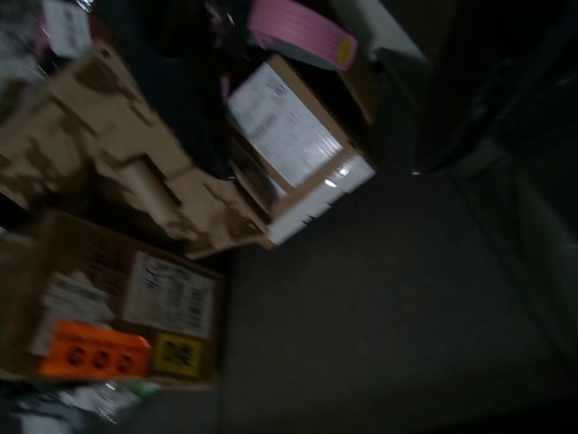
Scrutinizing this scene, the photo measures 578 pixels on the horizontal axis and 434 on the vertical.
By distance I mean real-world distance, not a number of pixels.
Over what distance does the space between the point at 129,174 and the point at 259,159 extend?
16.5 centimetres

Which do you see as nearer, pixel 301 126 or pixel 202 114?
pixel 202 114

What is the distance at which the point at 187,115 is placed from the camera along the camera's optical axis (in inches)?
3.02

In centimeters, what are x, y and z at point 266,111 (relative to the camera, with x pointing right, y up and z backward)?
(-2.8, 14.0, -44.7)

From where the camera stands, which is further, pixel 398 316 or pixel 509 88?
pixel 398 316

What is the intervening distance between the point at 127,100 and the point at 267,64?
16.5cm

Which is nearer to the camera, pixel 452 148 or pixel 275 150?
pixel 452 148

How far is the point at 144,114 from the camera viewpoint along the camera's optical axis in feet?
1.34

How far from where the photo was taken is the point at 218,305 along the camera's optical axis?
59.3 cm

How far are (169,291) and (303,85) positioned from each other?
33.9 cm

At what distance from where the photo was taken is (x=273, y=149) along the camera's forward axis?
1.520ft

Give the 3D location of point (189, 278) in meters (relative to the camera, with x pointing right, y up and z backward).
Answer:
(-0.156, -0.084, -0.555)

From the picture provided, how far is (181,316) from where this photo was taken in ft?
1.73

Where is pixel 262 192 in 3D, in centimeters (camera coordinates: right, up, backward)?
(-3.6, 4.2, -47.0)

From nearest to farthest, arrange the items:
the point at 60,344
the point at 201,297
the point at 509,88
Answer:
the point at 509,88, the point at 60,344, the point at 201,297

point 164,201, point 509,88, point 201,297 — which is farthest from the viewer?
point 201,297

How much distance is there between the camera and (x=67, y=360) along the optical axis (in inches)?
15.22

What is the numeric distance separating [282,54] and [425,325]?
35.2 centimetres

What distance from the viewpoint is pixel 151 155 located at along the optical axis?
1.459 ft

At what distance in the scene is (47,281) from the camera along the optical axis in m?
0.39

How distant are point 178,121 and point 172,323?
484 mm

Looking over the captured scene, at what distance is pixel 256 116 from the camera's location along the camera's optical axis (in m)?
0.45

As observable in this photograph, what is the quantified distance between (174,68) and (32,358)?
41.7cm
